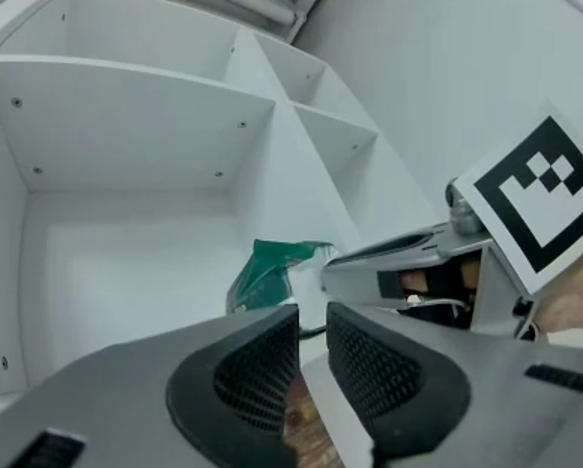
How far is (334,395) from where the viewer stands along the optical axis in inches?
12.61

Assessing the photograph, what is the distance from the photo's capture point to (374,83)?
814 mm

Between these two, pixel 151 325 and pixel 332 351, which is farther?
pixel 151 325

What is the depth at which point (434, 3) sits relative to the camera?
0.524 metres

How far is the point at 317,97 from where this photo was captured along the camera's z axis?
0.614 metres

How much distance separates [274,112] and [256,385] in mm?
333

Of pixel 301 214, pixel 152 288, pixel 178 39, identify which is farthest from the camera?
pixel 178 39

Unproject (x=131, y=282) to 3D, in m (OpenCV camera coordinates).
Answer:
(-0.245, 0.080, 0.319)

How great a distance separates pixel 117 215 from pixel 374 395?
426 mm

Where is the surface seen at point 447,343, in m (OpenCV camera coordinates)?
(0.051, 0.039, 0.064)

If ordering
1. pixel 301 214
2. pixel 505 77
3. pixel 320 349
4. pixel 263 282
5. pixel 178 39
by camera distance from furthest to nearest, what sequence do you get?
pixel 505 77, pixel 178 39, pixel 301 214, pixel 263 282, pixel 320 349

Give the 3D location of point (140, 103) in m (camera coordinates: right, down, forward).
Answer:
(-0.194, -0.155, 0.231)

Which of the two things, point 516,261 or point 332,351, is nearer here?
point 516,261

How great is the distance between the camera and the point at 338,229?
0.821ft

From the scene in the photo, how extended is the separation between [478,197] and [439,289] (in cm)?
6.1

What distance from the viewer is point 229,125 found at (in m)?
0.318

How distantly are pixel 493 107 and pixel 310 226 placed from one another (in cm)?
76.9

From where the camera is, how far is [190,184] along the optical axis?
417 mm

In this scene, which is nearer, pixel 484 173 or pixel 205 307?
pixel 484 173

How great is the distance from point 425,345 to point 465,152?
2.679 ft

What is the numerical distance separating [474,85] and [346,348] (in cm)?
91.0

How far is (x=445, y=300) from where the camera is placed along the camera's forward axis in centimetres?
11.4

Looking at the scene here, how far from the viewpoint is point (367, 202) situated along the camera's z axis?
53.2cm
